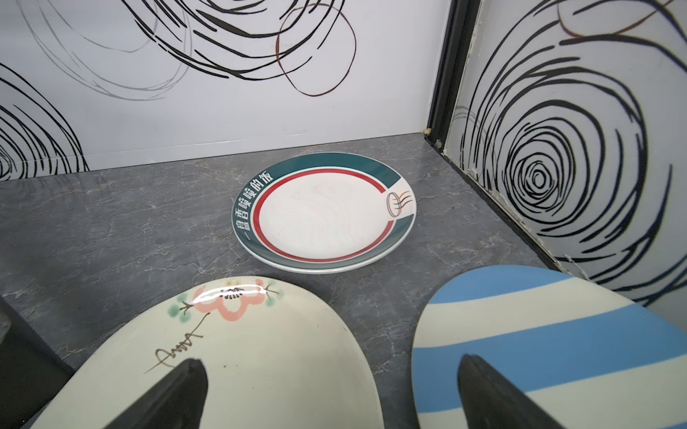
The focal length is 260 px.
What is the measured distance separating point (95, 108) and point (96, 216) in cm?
19.1

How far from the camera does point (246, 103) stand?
0.43 metres

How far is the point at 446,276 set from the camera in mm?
241

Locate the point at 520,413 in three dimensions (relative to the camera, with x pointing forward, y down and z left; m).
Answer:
(0.066, 0.046, -0.044)

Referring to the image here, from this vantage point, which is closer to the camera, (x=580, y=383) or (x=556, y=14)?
(x=580, y=383)

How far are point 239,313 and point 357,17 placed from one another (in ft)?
1.32

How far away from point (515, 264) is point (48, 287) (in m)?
0.44

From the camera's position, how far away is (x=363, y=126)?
48.2 centimetres

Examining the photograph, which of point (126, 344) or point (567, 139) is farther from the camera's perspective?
point (567, 139)

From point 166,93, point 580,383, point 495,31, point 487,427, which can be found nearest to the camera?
point 487,427

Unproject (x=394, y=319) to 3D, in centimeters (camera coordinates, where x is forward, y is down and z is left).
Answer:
(21.1, 7.9, -4.0)

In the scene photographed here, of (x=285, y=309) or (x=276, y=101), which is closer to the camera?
(x=285, y=309)

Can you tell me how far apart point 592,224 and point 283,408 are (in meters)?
0.32

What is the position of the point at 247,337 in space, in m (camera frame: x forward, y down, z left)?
(0.195, 0.087, 0.073)

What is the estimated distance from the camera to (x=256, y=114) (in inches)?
17.25

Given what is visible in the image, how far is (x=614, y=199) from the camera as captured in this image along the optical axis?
0.827 ft

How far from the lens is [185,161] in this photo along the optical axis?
0.41 m

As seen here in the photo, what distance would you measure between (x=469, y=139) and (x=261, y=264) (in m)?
0.38

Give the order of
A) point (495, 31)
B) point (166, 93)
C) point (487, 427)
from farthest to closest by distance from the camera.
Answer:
1. point (166, 93)
2. point (495, 31)
3. point (487, 427)

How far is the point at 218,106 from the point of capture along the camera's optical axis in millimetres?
422

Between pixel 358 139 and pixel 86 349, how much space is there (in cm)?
43.9

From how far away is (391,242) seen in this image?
0.24 metres

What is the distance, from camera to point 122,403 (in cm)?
16.3
